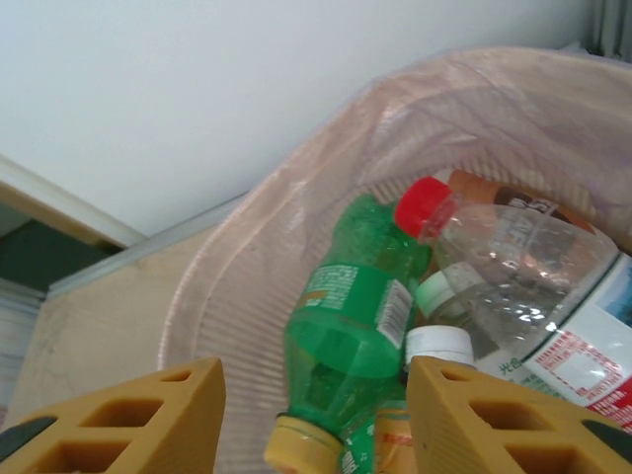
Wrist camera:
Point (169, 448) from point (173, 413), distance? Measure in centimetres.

Roughly 0.6 cm

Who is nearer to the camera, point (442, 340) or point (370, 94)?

Point (442, 340)

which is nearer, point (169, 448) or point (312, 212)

Point (169, 448)

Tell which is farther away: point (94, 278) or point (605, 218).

Point (94, 278)

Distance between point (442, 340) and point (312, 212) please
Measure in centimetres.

Roughly 11.3 cm

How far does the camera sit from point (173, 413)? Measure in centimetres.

Roughly 6.6 cm

